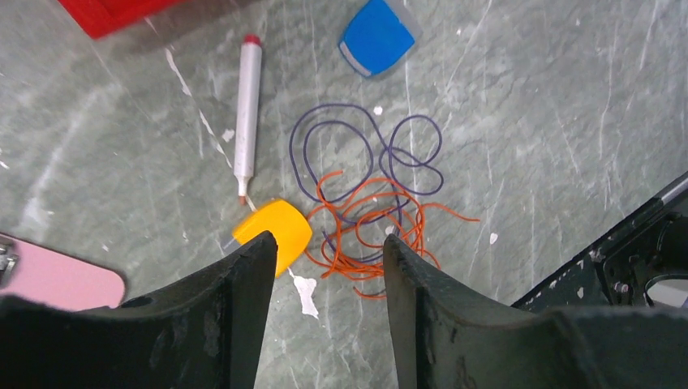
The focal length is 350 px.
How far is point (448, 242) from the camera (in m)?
0.30
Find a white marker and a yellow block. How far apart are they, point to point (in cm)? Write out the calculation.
White marker: at (251, 50), depth ≈ 22.6 cm
Yellow block: at (278, 218), depth ≈ 23.4 cm
Gap in the image plane ≈ 11.0 cm
Depth gap = 23.4 - 22.6 = 0.8 cm
Straight-line distance = √(gap in the image plane² + depth gap²) = √(11.0² + 0.8²) = 11.0 cm
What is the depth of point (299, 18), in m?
0.24
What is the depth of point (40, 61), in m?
0.20
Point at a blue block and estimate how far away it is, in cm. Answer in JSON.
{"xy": [380, 34], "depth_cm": 24.2}
